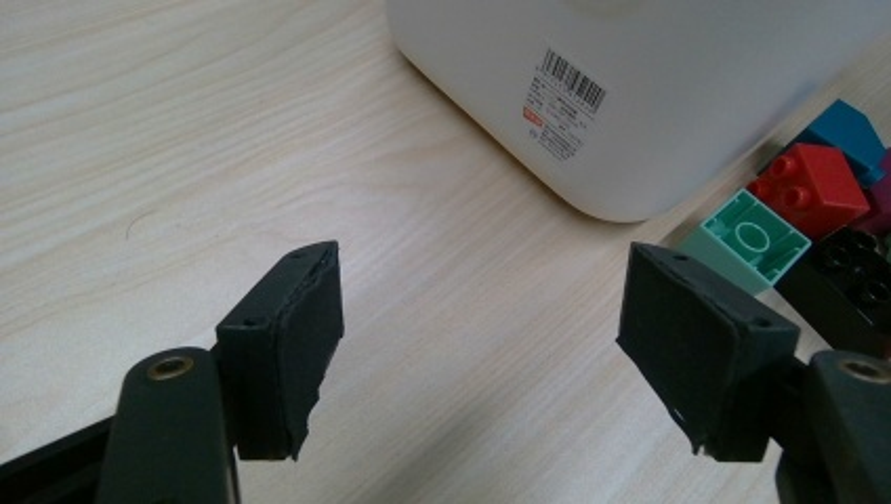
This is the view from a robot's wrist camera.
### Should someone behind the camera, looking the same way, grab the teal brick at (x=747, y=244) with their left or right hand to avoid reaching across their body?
right

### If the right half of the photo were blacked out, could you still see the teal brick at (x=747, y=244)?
no

